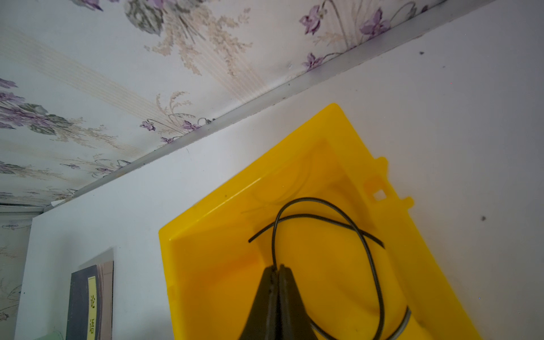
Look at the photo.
Question: Is the yellow bin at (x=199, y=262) within a radius of 0.11 m around the gripper fingertips?
Answer: yes

